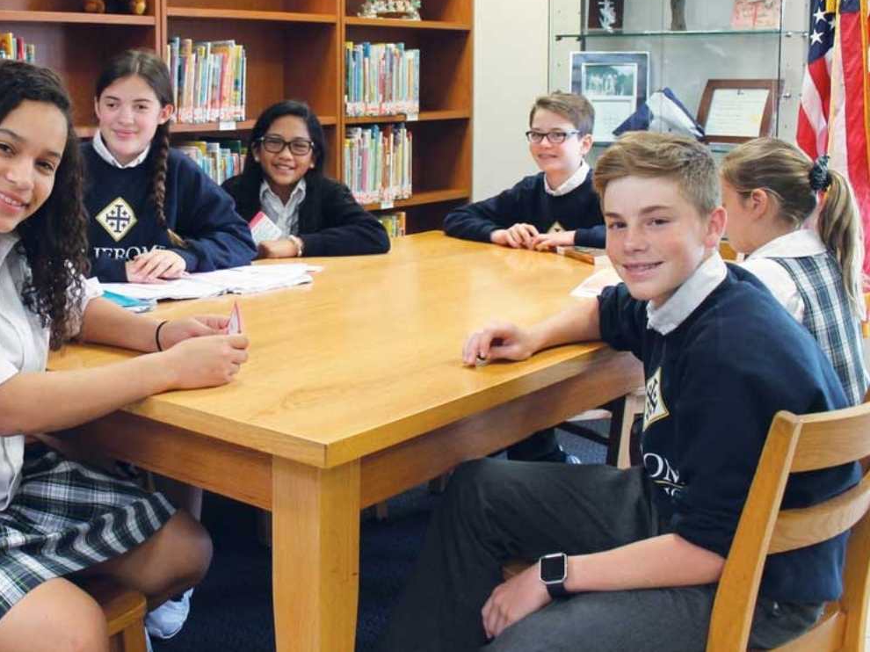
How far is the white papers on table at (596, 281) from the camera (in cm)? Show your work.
Edges: (575, 297), (616, 272)
Real size: about 10.2 cm
Size in the image = sqrt((616 - 575)^2 + (297 - 272)^2) = 48 px
Focal length: about 1210 px
Depth = focal length * real size / size in the image = 1210 * 10.2 / 48 = 257.1 cm
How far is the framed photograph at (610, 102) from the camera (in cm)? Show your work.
Edges: (607, 51), (607, 143)
Real size: about 33.7 cm
Size in the image = 143 - 51 = 92 px
Depth = focal length * real size / size in the image = 1210 * 33.7 / 92 = 443.2 cm
